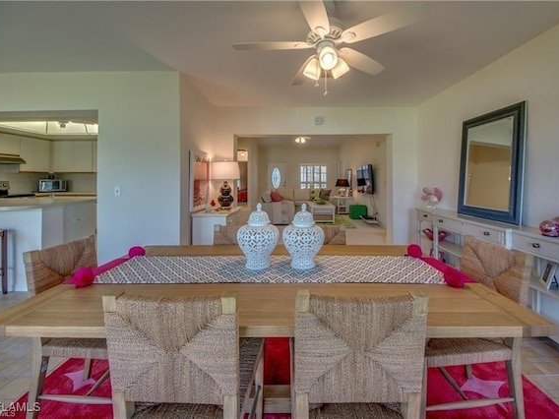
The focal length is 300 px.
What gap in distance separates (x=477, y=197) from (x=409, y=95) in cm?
186

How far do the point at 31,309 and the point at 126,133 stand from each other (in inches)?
109

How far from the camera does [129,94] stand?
3.49 m

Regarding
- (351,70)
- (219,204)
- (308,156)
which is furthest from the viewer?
(308,156)

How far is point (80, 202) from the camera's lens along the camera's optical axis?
433 cm

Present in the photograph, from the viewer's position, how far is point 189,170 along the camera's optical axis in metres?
3.79

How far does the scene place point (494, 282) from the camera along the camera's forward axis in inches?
58.7

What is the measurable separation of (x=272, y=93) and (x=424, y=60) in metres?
1.98

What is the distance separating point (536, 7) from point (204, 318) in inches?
118

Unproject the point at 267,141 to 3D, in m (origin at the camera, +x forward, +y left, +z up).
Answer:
(10.37, 0.41, 2.36)

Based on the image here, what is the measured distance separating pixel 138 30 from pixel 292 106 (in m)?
2.80

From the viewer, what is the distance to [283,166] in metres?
12.1

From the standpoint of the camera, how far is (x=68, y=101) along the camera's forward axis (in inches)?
140

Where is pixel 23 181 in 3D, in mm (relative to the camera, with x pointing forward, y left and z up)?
(6535, 5427, 597)

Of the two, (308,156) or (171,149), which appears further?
(308,156)

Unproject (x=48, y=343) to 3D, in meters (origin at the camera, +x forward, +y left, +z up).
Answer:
(1.36, 1.02, -0.60)

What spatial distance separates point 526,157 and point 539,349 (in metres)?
1.61

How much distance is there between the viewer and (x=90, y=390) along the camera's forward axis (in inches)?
63.8

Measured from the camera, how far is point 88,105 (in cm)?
354

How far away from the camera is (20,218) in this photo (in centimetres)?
339

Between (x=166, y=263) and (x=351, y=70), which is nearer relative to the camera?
(x=166, y=263)

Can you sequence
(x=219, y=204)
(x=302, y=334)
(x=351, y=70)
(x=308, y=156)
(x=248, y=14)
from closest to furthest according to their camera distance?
(x=302, y=334) < (x=248, y=14) < (x=351, y=70) < (x=219, y=204) < (x=308, y=156)

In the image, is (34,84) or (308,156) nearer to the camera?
(34,84)
